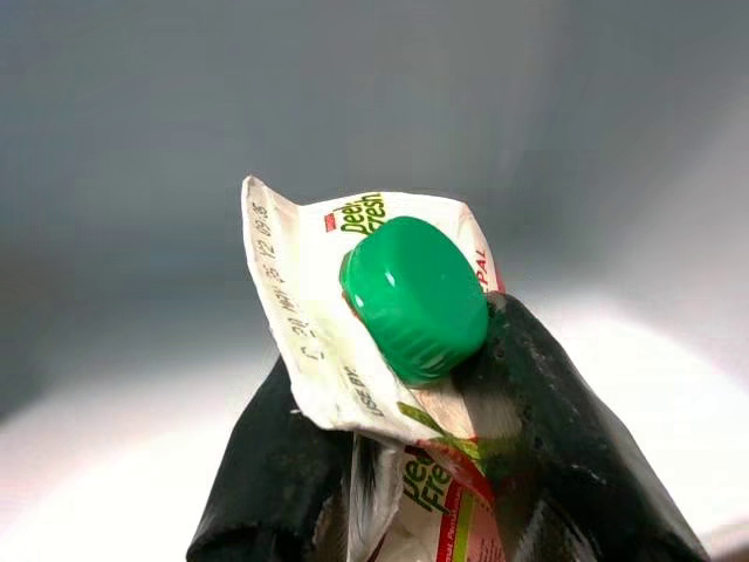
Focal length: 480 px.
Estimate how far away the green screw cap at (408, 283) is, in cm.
8.3
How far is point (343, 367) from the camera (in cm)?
7.0
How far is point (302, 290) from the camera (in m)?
0.081
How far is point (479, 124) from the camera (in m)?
0.232
